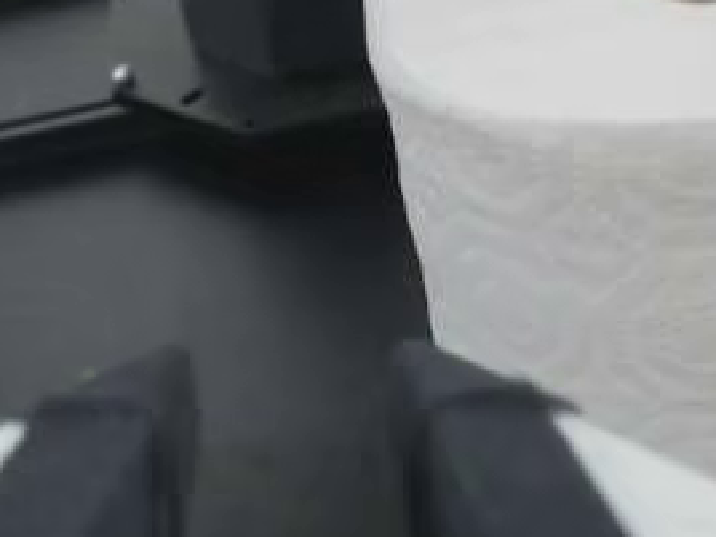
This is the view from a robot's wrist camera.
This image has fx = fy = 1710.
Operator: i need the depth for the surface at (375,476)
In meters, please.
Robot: 0.598 m
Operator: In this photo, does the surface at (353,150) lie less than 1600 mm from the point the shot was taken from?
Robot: Yes
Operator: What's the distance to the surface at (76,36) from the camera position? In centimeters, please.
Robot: 91.3 cm
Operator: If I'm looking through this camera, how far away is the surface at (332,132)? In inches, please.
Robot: 30.6 in
